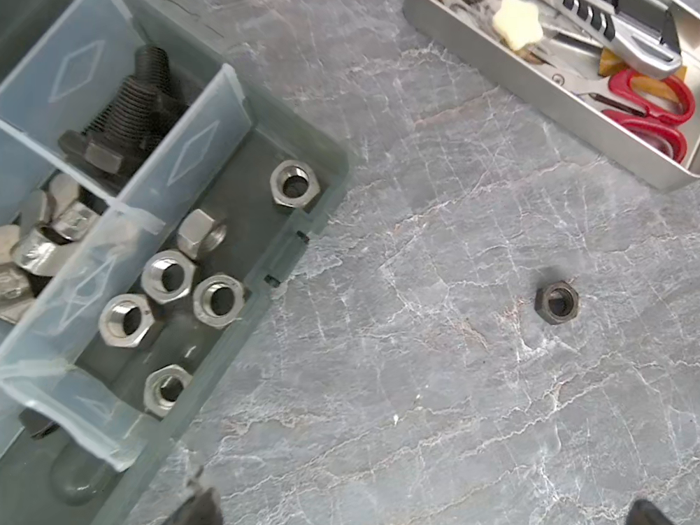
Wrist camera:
Shove the black nut at (x=556, y=300) toward the black screw at (x=130, y=119): does it go right or left in this picture?
a: right
b: left
b
If the gripper swept sideways toward the black nut at (x=556, y=300), which of its sides, left or right, would the gripper reach last, as seen from the camera?
a: right
b: left
a
Gripper's trailing side when heading for the black screw at (x=130, y=119), camera view: left or right?
a: right
b: left
a
Would the black nut at (x=556, y=300) have a bigger row number than the black screw at (x=130, y=119) in an image array where row 0 is the top?
a: no
b: yes
b
In pixel coordinates with the origin at the top-left and y increasing downward, which has the larger y value: the black screw at (x=130, y=119) or the black nut at (x=556, y=300)?
a: the black screw
b: the black nut
b
